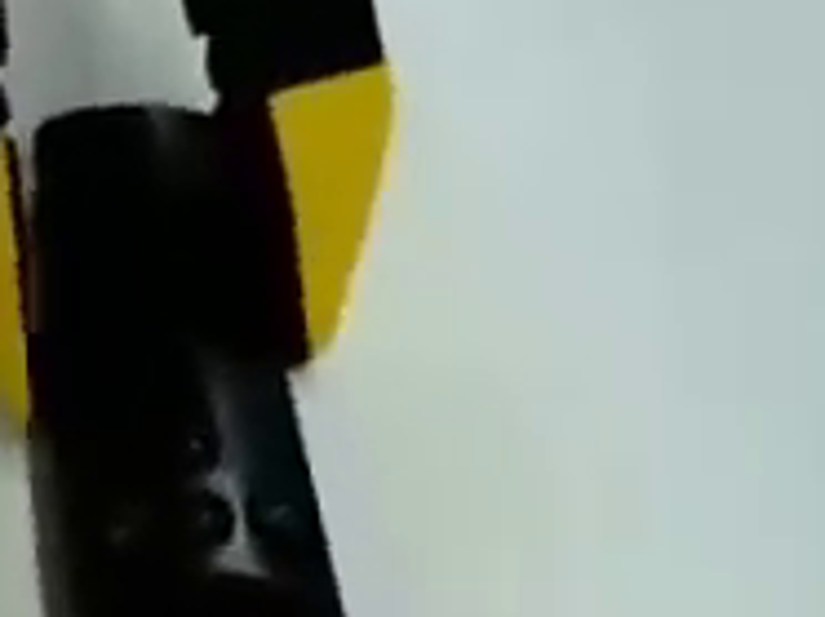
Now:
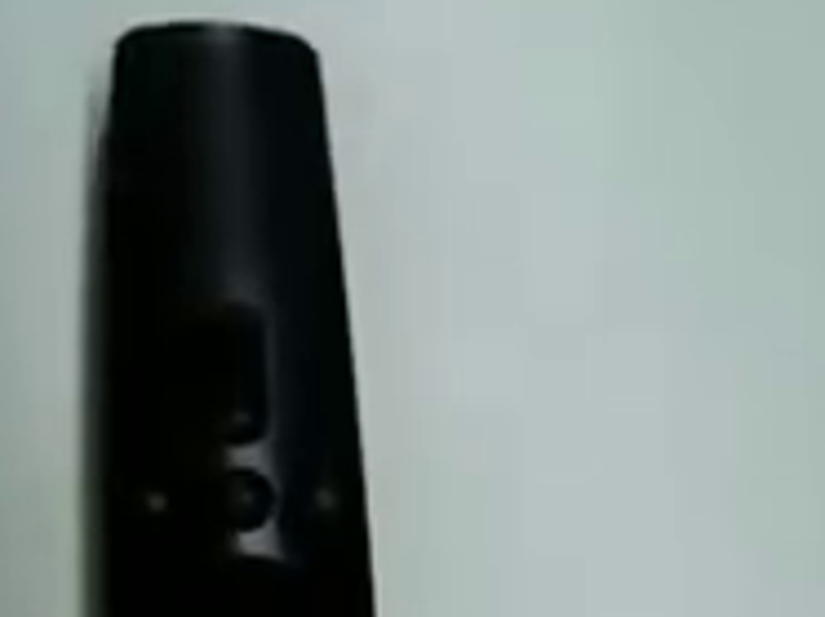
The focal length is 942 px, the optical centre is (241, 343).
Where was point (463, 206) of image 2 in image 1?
out of view
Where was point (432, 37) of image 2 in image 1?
out of view
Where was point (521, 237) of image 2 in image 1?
out of view
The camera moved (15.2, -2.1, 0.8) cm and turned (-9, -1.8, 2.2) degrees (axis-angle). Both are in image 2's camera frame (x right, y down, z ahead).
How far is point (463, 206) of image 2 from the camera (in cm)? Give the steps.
In image 1: out of view, so can't triangulate
Depth: about 15.8 cm
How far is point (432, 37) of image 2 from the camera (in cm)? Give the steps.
In image 1: out of view, so can't triangulate
Depth: about 17.3 cm
